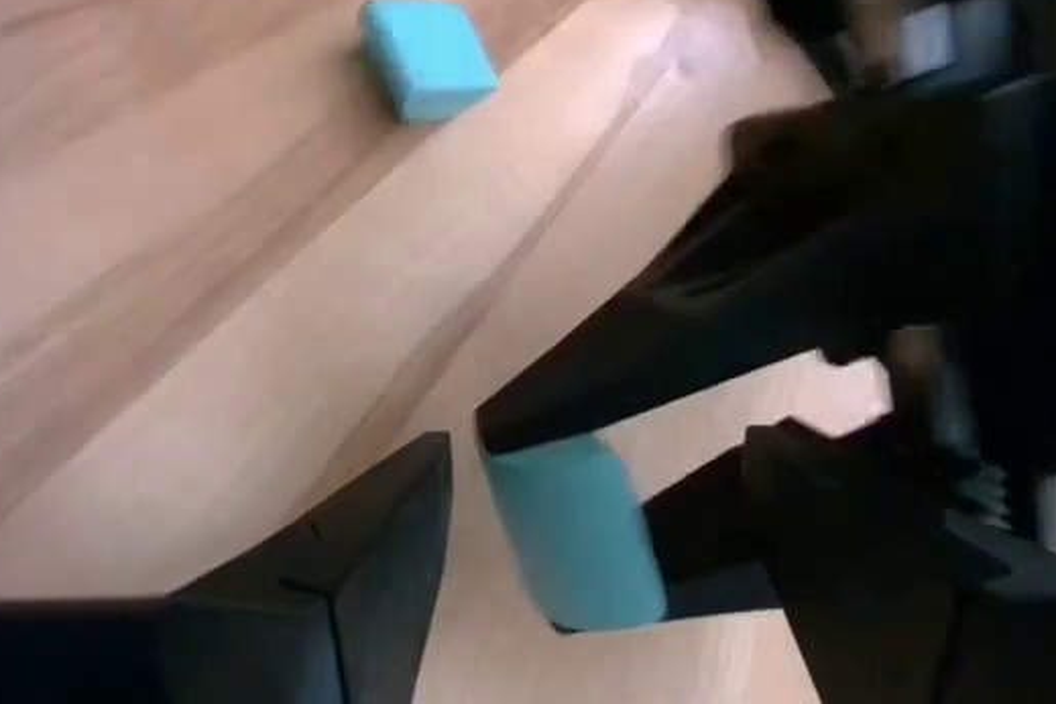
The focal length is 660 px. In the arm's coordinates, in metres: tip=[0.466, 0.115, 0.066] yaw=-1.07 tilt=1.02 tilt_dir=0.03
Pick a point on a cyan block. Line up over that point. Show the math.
Cyan block: pixel (574, 532)
Spot straight below the gripper: (589, 453)
Gap right in the picture ≈ -0.004 m
Gap up in the picture ≈ -0.013 m
Picture right, in the arm's axes = (cos(yaw), sin(yaw)) = (cos(-1.07), sin(-1.07)) = (0.480, -0.877)
Picture up, in the arm's axes = (-sin(yaw), cos(yaw)) = (0.877, 0.480)
Move = gap right × picture right + gap up × picture up = -0.004 × (0.480, -0.877) + (-0.013) × (0.877, 0.480) = (-0.013, -0.003) m
Goal = tip + move = (0.466, 0.115) + (-0.013, -0.003) = (0.453, 0.112) m
Distance to move = √((-0.013)² + (-0.003)²) = 0.013 m
Lined up before the move (within 0.02 m)? 0.013 < 0.02, so yes
